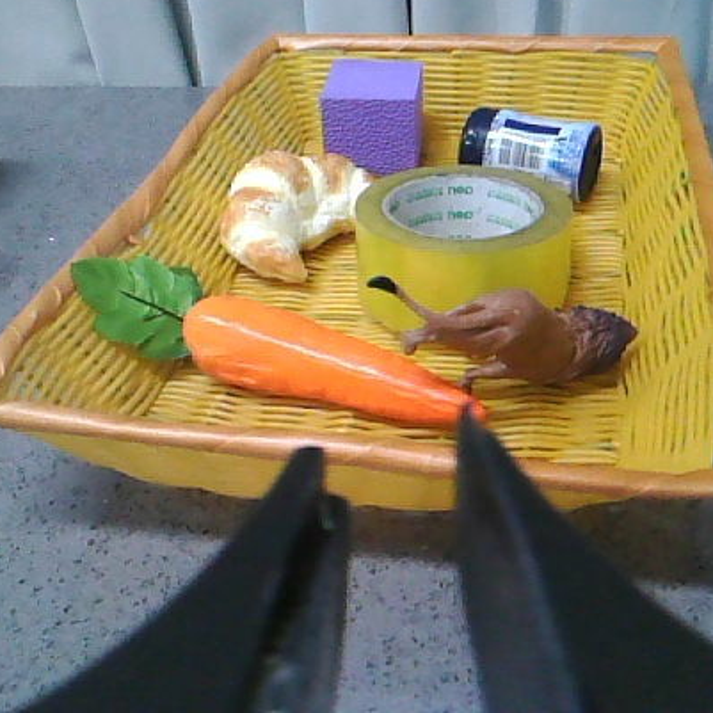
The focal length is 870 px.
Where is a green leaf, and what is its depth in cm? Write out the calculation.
Pixel: (143, 296)
Edges: (78, 290), (184, 315)
Size in the image = √((184 - 78)² + (315 - 290)²) = 109 px
Real size ≈ 4.8 cm
Distance from the camera = focal length · real size / size in the image = 870 · 4.8 / 109 = 38.3 cm
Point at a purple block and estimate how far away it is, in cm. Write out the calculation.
Pixel: (372, 98)
Edges: (322, 116), (420, 118)
Size in the image = √((420 - 322)² + (118 - 116)²) = 98 px
Real size ≈ 6.0 cm
Distance from the camera = focal length · real size / size in the image = 870 · 6.0 / 98 = 53.3 cm
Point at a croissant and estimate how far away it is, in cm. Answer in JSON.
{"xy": [288, 201], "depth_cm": 48.5}
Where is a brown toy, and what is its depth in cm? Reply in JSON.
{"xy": [530, 340], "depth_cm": 35.3}
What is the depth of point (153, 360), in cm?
41.5
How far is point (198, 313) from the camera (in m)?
0.397
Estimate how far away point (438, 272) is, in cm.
40.2
